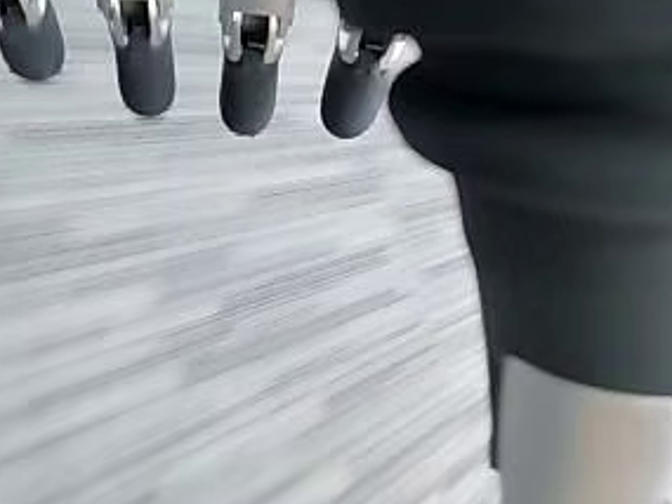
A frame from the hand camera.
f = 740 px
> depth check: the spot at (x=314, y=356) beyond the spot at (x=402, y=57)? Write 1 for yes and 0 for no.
1
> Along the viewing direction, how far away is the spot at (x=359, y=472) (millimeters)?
about 1085 millimetres
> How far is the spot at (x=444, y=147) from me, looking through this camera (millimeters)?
about 67 millimetres
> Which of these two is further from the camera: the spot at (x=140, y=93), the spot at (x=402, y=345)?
the spot at (x=402, y=345)
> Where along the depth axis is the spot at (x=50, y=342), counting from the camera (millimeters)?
about 746 millimetres
